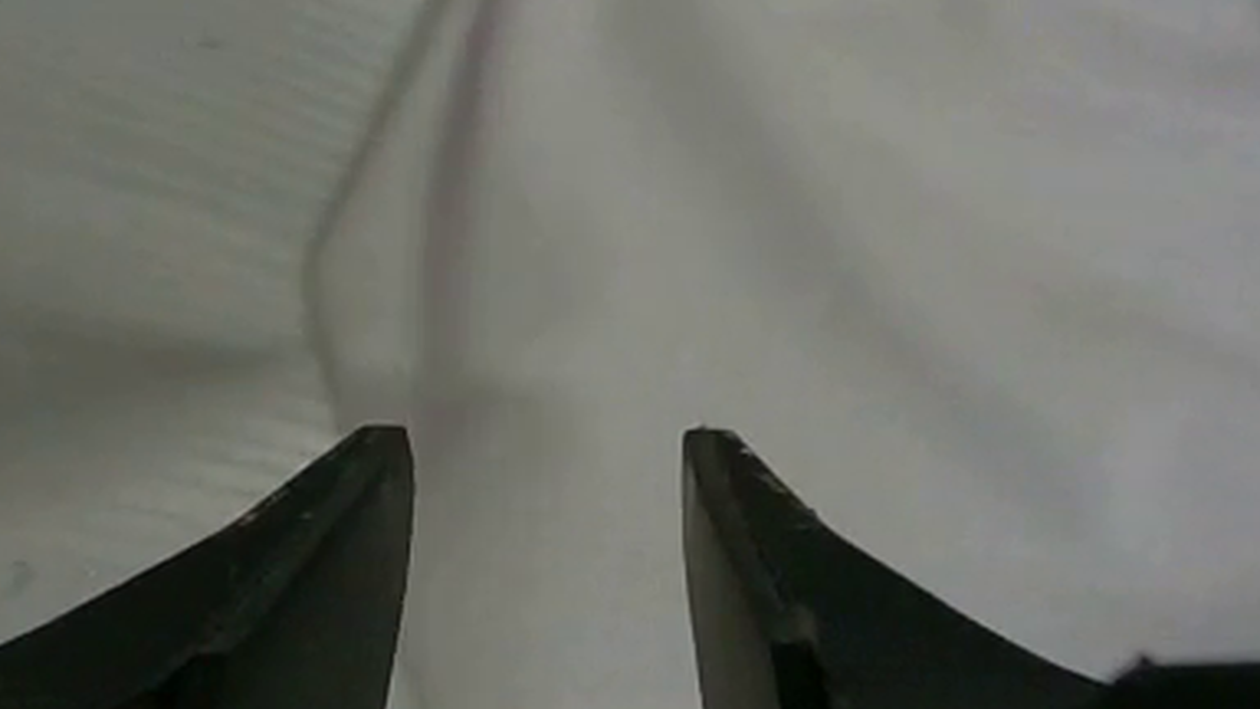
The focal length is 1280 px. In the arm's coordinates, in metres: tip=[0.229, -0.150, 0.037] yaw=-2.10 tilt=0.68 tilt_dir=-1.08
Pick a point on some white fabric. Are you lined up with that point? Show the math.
White fabric: at (1038, 54)
Going straight down, the gripper lands at: (459, 375)
Offset right in the image ≈ 0.092 m
Offset up in the image ≈ 0.040 m
Image right, in the arm's axes = (cos(yaw), sin(yaw)) = (cos(-2.10), sin(-2.10)) = (-0.505, -0.863)
Image up, in the arm's axes = (-sin(yaw), cos(yaw)) = (0.863, -0.505)
Move = offset right × image right + offset up × image up = 0.092 × (-0.505, -0.863) + 0.040 × (0.863, -0.505) = (-0.012, -0.100) m
Goal = tip + move = (0.229, -0.150) + (-0.012, -0.100) = (0.217, -0.250) m
Length of the move = √((-0.012)² + (-0.100)²) = 0.101 m
Lined up (within 0.02 m)? 0.101 ≥ 0.02, so no
